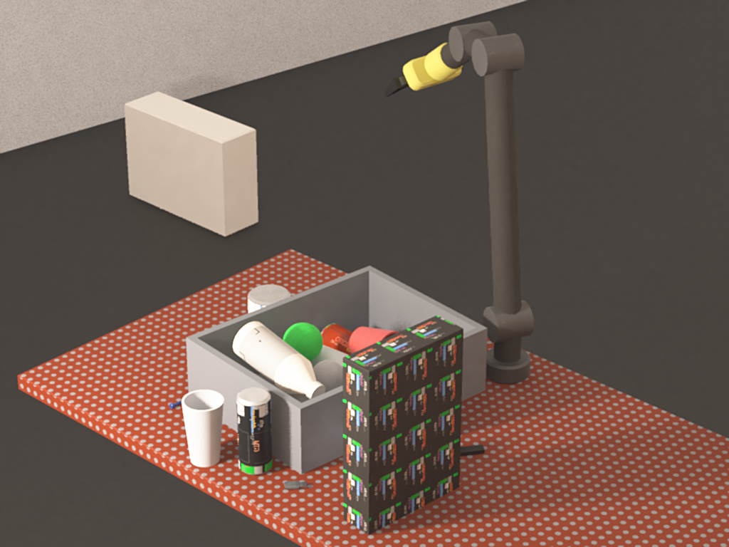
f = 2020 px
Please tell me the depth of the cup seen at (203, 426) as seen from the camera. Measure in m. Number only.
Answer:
3.16
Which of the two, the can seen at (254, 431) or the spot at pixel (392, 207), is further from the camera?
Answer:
spot at pixel (392, 207)
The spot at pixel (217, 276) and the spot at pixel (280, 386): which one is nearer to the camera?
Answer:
spot at pixel (280, 386)
